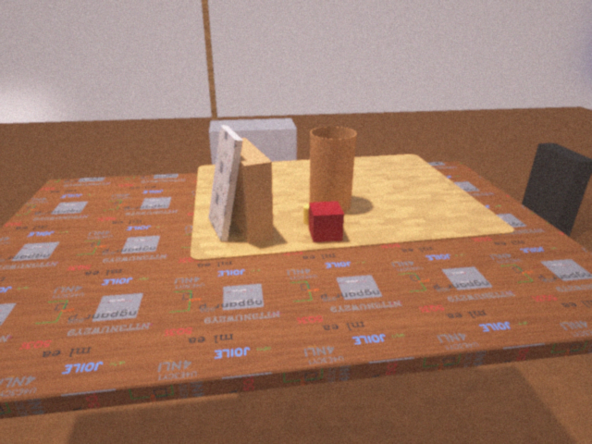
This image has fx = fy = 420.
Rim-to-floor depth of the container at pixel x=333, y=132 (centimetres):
14 cm
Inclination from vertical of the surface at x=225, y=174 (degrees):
12 deg
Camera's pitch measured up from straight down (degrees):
62 deg
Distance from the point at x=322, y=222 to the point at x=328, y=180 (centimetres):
11 cm
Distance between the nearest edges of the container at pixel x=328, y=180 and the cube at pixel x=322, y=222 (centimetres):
5 cm
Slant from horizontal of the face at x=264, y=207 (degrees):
90 deg
